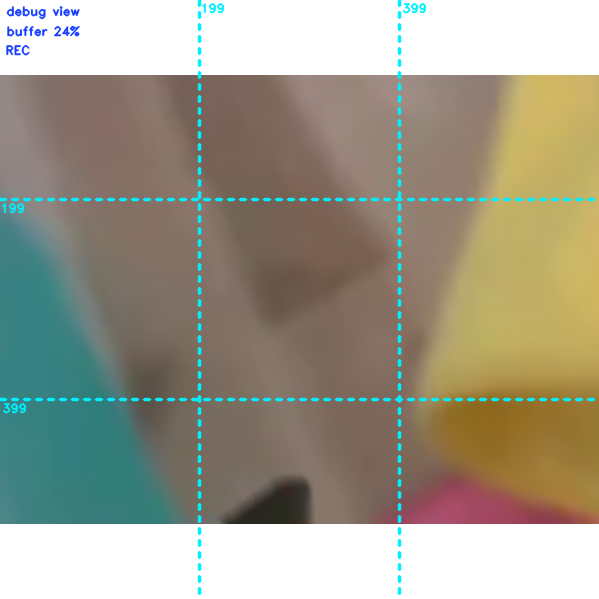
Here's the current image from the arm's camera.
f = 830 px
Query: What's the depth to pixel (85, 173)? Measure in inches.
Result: Roughly 10.4 inches.
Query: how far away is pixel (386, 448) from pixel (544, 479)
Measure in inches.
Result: Roughly 1.9 inches.
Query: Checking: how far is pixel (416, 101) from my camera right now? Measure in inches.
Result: Roughly 8.8 inches.
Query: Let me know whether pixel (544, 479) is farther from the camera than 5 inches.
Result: Yes.
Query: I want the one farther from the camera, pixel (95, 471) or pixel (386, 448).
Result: Pixel (95, 471).
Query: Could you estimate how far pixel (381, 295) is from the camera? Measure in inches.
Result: Roughly 8.2 inches.
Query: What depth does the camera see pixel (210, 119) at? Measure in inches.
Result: Roughly 9.8 inches.
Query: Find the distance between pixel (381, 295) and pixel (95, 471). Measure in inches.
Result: Roughly 3.6 inches.
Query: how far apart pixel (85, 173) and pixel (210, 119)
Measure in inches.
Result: Roughly 1.7 inches.
